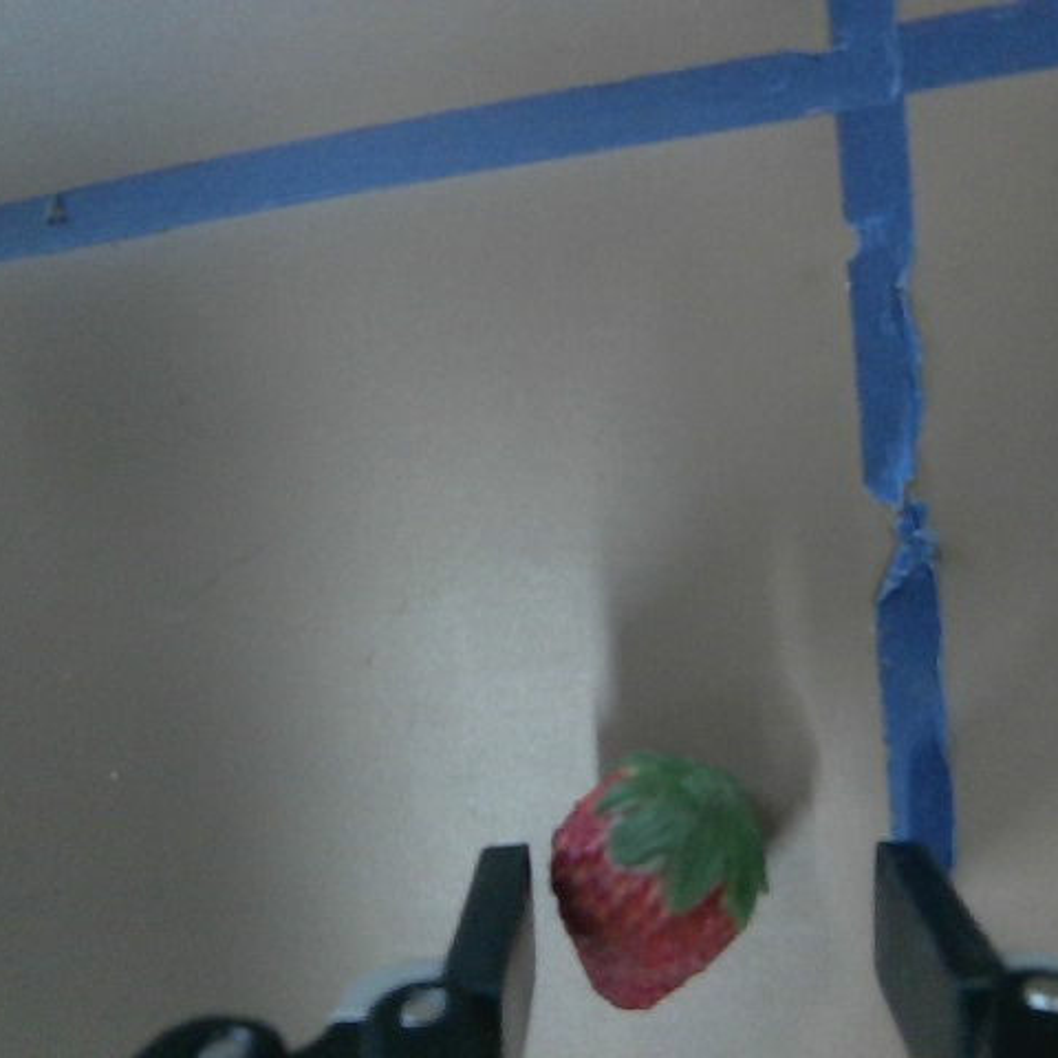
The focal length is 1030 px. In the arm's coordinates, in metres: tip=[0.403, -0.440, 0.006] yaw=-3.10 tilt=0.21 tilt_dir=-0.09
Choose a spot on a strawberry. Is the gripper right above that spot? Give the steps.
Strawberry: pixel (662, 904)
Going straight down, the gripper lands at: (702, 901)
Error right in the image ≈ -0.003 m
Error up in the image ≈ 0.007 m
Image right, in the arm's axes = (cos(yaw), sin(yaw)) = (cos(-3.10), sin(-3.10)) = (-0.999, -0.042)
Image up, in the arm's axes = (-sin(yaw), cos(yaw)) = (0.042, -0.999)
Move = error right × image right + error up × image up = -0.003 × (-0.999, -0.042) + 0.007 × (0.042, -0.999) = (0.003, -0.007) m
New position = tip + move = (0.403, -0.440) + (0.003, -0.007) = (0.406, -0.447) m
Distance to move = √(0.003² + (-0.007)²) = 0.008 m
Lined up (within 0.02 m)? 0.008 < 0.02, so yes
